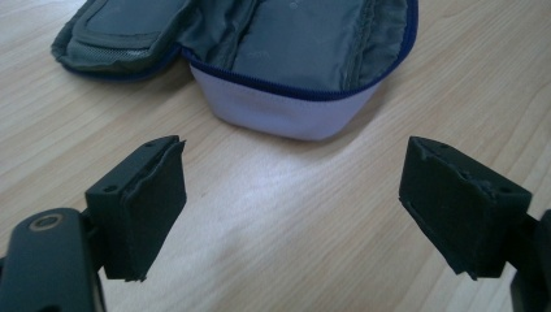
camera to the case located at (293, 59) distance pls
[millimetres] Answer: 214 millimetres
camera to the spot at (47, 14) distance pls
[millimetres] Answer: 229 millimetres
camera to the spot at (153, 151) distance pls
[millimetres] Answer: 88 millimetres
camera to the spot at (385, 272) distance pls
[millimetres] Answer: 162 millimetres
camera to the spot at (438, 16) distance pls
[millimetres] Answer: 254 millimetres
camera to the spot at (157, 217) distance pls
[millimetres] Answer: 84 millimetres
